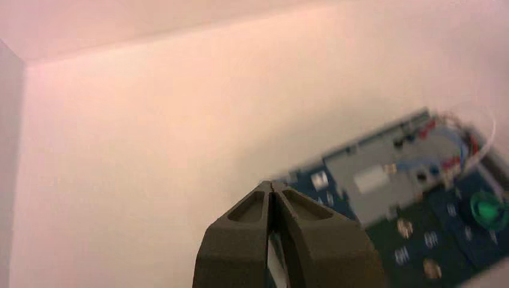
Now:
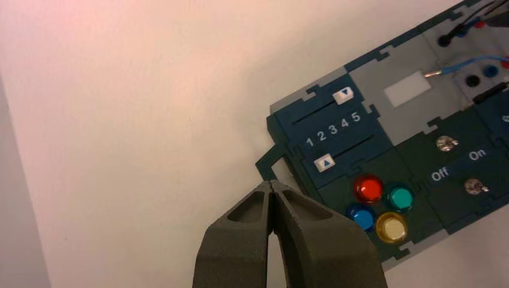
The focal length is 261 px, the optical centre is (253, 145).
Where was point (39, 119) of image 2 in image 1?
[41, 176]
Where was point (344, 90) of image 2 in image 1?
[320, 173]
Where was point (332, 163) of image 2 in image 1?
hidden
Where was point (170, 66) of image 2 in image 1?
[173, 140]
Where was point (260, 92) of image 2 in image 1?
[249, 170]
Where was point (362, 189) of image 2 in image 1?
hidden
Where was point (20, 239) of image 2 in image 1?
out of view
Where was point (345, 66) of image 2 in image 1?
[321, 157]
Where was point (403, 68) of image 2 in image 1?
[367, 162]
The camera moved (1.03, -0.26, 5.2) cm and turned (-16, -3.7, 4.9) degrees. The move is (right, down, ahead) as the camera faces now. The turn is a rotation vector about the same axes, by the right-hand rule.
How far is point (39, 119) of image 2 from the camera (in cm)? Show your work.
In image 1: (41, 176)
Lens distortion: small
Corrected for the turn = (41, 176) rotated by (16, 3.7, -4.9) degrees = (68, 119)
Disparity in x = 68 − 39 = 29 px
Pixels from centre = 68 − 253 = -185 px
Depth = (focal length × move right − pixels from centre × move ahead) ÷ disparity = (261 × 1.03 − (-185) × 5.2) ÷ 29 = (268.83 − (-962)) ÷ 29 = 1230.83 ÷ 29 = 42.4 cm
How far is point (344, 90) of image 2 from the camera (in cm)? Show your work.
In image 1: (320, 173)
Lens distortion: small
Corrected for the turn = (320, 173) rotated by (16, 3.7, -4.9) degrees = (338, 93)
Disparity in x = 338 − 344 = -6 px, too small to triangulate
Estimated depth ≈ 29.1 cm
